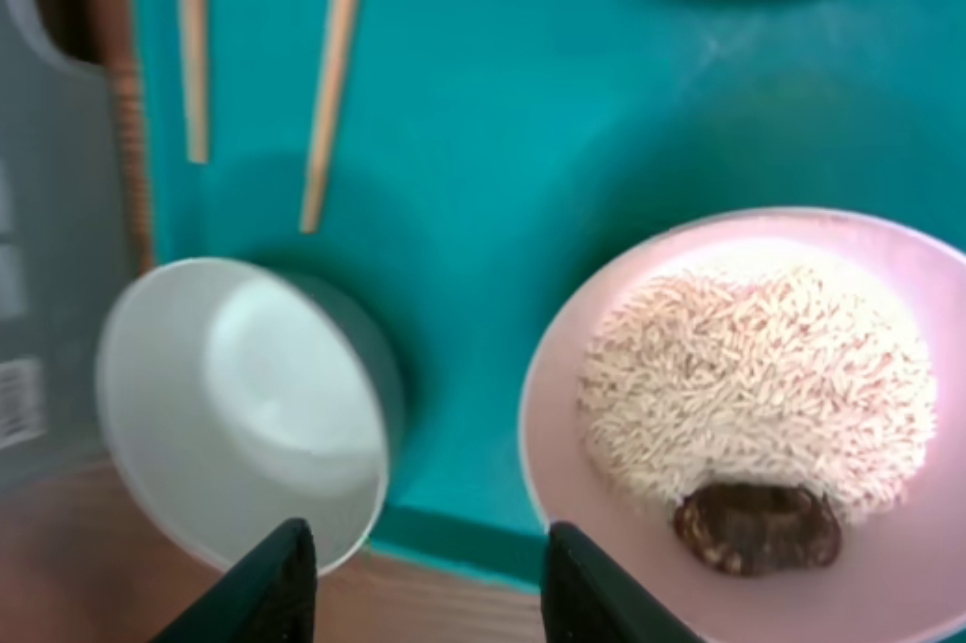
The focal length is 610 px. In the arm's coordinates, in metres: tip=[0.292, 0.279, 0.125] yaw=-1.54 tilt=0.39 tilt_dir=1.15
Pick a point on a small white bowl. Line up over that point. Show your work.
Small white bowl: pixel (248, 412)
Going straight down, the gripper lands at: (527, 388)
Gap right in the picture: about -0.128 m
Gap up in the picture: about -0.044 m
Picture right, in the arm's axes = (cos(yaw), sin(yaw)) = (cos(-1.54), sin(-1.54)) = (0.031, -1.000)
Picture up, in the arm's axes = (-sin(yaw), cos(yaw)) = (1.000, 0.031)
Move = gap right * picture right + gap up * picture up = -0.128 * (0.031, -1.000) + (-0.044) * (1.000, 0.031) = (-0.048, 0.127) m
Target = tip + move = (0.292, 0.279) + (-0.048, 0.127) = (0.244, 0.406) m
Length of the move = sqrt((-0.048)^2 + 0.127^2) = 0.136 m
Lined up already (within 0.02 m)? 0.136 >= 0.02, so no
